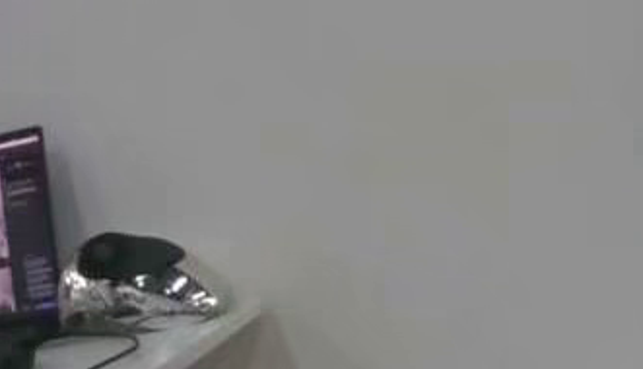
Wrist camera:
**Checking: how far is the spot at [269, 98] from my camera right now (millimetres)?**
776 millimetres

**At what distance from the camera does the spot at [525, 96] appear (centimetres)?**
69.1 centimetres

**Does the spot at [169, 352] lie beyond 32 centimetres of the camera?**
yes

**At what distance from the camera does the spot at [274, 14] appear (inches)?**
30.3 inches

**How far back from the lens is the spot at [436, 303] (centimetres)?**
72.9 centimetres

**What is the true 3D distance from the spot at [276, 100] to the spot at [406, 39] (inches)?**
6.6 inches

